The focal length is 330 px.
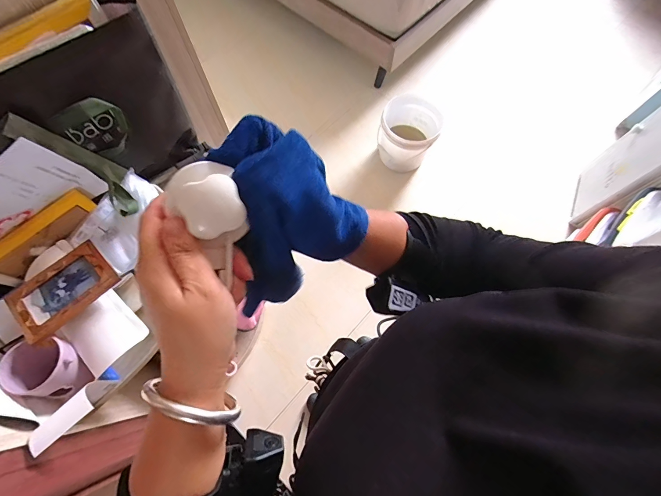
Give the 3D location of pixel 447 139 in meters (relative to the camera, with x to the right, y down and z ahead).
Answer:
(0.554, -0.511, 1.545)

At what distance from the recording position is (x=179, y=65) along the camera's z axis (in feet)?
2.349

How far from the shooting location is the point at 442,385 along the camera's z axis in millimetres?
219

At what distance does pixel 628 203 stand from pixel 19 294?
1.593 m

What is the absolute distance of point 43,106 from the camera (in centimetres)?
48.2

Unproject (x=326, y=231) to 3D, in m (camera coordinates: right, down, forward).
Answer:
(-0.003, -0.014, 0.272)

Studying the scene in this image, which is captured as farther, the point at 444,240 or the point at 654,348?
the point at 444,240

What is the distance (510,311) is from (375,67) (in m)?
1.509

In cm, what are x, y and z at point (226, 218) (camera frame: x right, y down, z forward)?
(-7.0, -2.0, 22.1)

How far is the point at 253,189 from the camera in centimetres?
22.6

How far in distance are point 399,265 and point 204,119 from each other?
75.2 cm

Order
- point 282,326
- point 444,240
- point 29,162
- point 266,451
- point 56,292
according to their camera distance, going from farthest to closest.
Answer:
point 282,326 > point 56,292 > point 29,162 > point 444,240 > point 266,451

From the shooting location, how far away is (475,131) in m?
1.474

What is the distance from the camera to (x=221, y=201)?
0.713ft

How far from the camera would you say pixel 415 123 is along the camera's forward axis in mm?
1416

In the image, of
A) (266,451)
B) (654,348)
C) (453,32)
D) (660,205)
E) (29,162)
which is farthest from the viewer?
(453,32)

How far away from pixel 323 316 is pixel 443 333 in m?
1.128

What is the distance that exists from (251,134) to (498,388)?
9.09 inches

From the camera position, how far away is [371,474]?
197mm

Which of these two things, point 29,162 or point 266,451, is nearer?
point 266,451

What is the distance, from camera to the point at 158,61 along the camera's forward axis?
1.821 ft

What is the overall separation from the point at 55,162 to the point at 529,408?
660 millimetres

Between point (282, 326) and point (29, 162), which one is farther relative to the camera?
point (282, 326)
